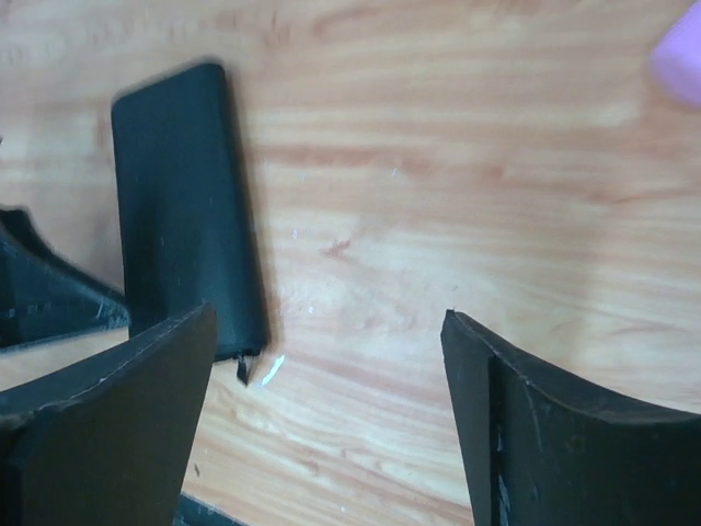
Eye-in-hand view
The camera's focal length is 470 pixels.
Q: Could you estimate how far the point at (x=347, y=138) is from the camera in millimeters?
A: 316
Q: From this vantage point, how far off is the point at (x=634, y=34) in millimeters?
A: 242
Q: Distance of the point at (x=498, y=322) from the lens in millimeters?
A: 264
Q: Is the separation between the point at (x=151, y=183) and the camera under 210 mm? Yes or no?
A: No
Q: distance from camera to the point at (x=404, y=124) in millimeters?
A: 298
Q: Quick one: the point at (x=196, y=375) or the point at (x=548, y=48), which is farther out from the camera?
A: point at (x=548, y=48)
Q: Q: distance between the point at (x=151, y=183) and the point at (x=548, y=48) in millimeters?
A: 287
